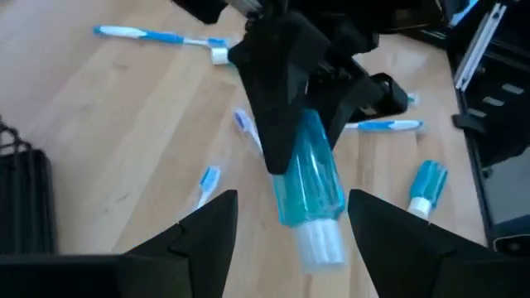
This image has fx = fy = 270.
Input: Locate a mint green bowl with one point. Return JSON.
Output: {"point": null}
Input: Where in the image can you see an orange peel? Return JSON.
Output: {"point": null}
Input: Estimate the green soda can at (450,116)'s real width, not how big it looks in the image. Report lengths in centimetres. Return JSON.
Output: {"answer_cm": null}
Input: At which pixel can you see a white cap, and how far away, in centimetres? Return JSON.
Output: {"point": [320, 245], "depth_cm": 11.7}
